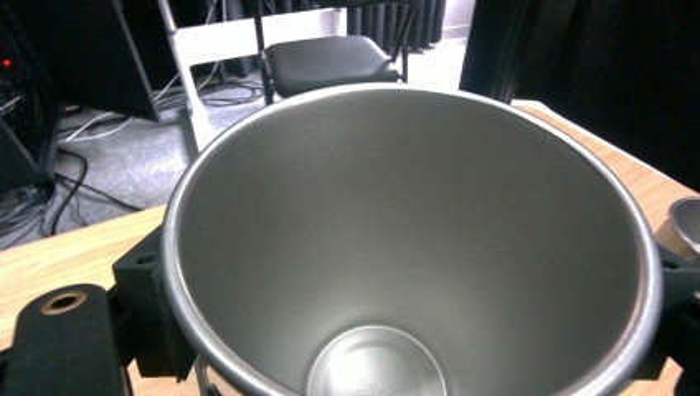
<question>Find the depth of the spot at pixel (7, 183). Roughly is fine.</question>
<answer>approx. 1.19m</answer>
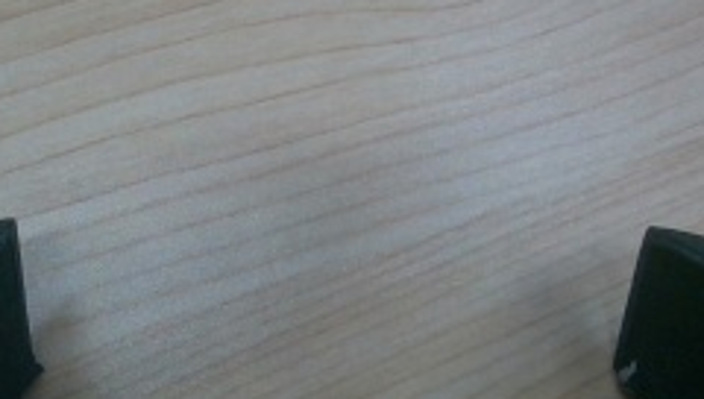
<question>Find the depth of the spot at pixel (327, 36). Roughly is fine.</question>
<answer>approx. 0.13m</answer>
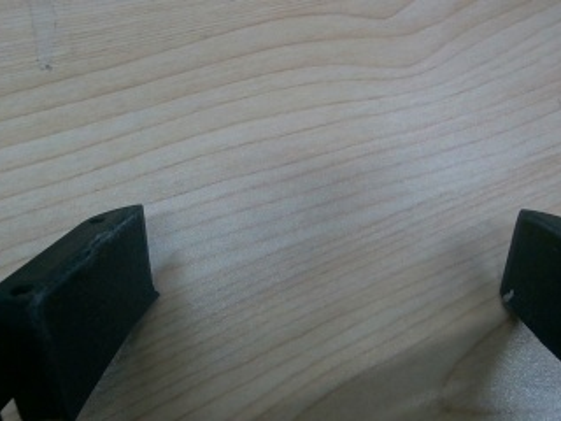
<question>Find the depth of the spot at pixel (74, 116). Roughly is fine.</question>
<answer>approx. 0.12m</answer>
